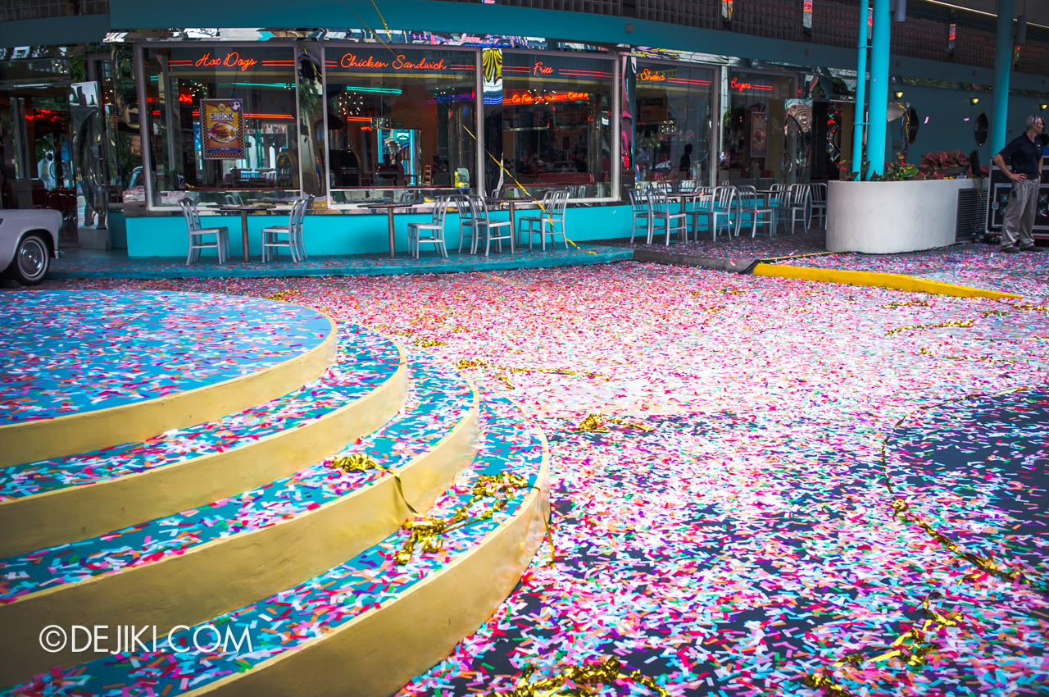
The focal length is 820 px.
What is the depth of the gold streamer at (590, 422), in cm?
439.8
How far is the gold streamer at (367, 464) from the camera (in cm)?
293.6
